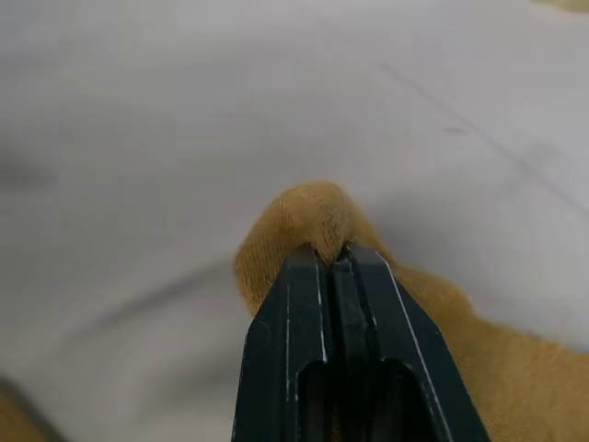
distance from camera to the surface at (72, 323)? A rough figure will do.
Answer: ~135 mm.
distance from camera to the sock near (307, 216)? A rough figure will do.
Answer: ~97 mm.
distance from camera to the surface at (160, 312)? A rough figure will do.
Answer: ~137 mm.
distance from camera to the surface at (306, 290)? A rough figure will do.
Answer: ~69 mm.
